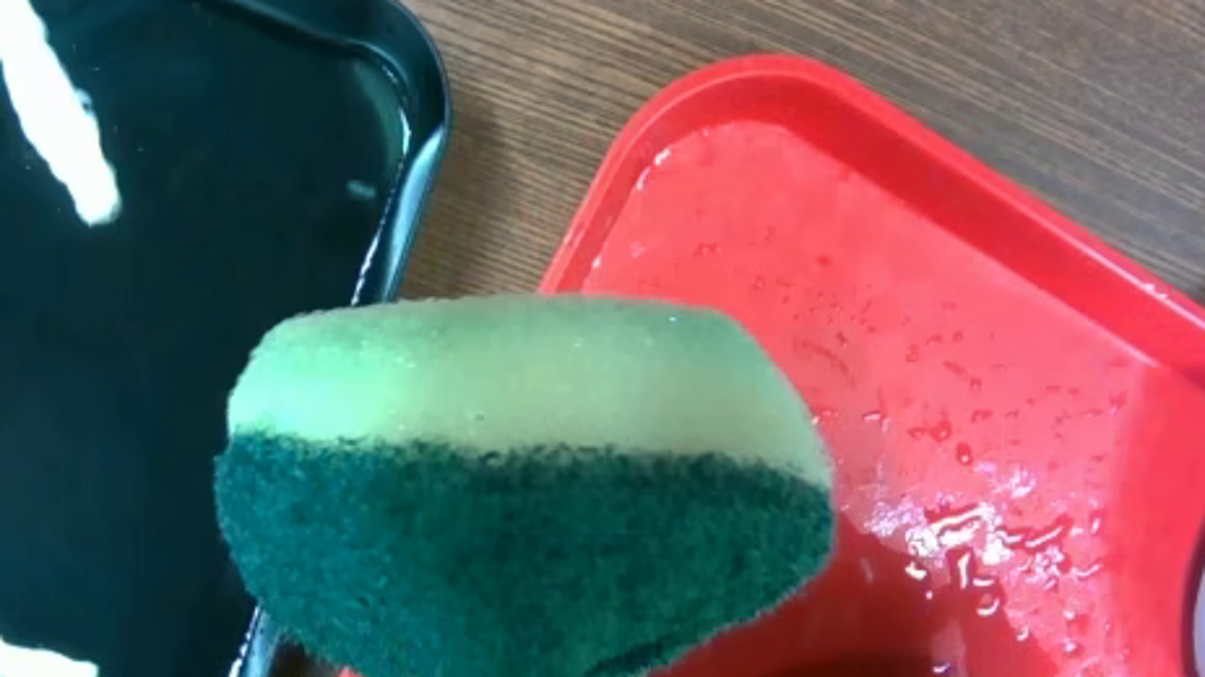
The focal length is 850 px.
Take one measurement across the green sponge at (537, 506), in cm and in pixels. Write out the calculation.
Actual span ≈ 4.2 cm
Endpoints: (370, 308), (665, 659)
Span in the image = √((665 − 370)² + (659 − 308)²) = 459 px
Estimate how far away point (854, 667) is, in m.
0.273
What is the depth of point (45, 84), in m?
0.205
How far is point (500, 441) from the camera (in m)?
0.068
